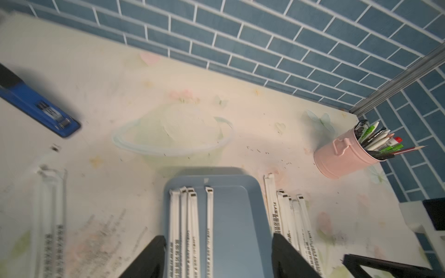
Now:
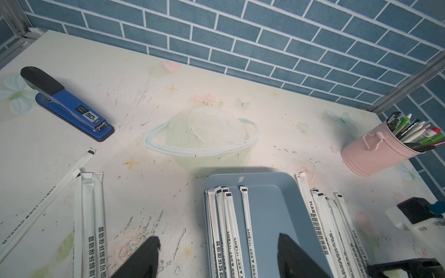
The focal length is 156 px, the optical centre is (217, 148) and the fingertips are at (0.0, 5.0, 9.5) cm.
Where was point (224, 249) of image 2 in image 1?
[182, 247]
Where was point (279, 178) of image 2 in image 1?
[245, 180]
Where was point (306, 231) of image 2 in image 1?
[262, 231]
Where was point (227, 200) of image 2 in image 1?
[191, 200]
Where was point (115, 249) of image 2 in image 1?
[73, 246]
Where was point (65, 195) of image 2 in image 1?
[24, 193]
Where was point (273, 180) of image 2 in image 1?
[239, 182]
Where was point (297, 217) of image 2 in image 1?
[258, 218]
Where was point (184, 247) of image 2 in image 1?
[143, 245]
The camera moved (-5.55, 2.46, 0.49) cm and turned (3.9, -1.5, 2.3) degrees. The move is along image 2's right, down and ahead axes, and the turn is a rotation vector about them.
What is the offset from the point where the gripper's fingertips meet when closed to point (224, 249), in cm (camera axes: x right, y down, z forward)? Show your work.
In image 1: (182, 247)
Lens distortion: small
Without the rotation = (182, 247) rotated by (-3.9, 1.5, -2.3) degrees = (189, 263)
Disparity in x = 189 - 224 = -35 px
Pixels from centre = 189 - 217 = -28 px
Depth = (focal length * move right - pixels from centre * move ahead) / disparity = (156 * (-5.55) - (-28) * 0.49) / (-35) = (-865.8 - (-13.72)) / (-35) = -852.08 / (-35) = 24.3 cm
Right of the camera ≈ 1.2 cm
Down from the camera ≈ 14.7 cm
Offset = (right, down, depth) - fingertips = (1.2, 14.7, 24.3) - (0.0, 5.0, 9.5) = (1.2, 9.7, 14.8) cm
Between the fingers? no
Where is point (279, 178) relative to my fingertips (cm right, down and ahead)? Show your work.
In image 1: (245, 180)
Lens distortion: small
Without the rotation = (245, 180) rotated by (-3.9, 1.5, -2.3) degrees = (251, 190)
Disparity in x = 251 - 279 = -28 px
Pixels from centre = 251 - 217 = 34 px
Depth = (focal length * move right - pixels from centre * move ahead) / disparity = (156 * (-5.55) - 34 * 0.49) / (-28) = (-865.8 - 16.66) / (-28) = -882.46 / (-28) = 31.5 cm
Right of the camera ≈ 12.6 cm
Down from the camera ≈ 5.7 cm
Offset = (right, down, depth) - fingertips = (12.6, 5.7, 31.5) - (0.0, 5.0, 9.5) = (12.6, 0.7, 22.0) cm
Between the fingers? no
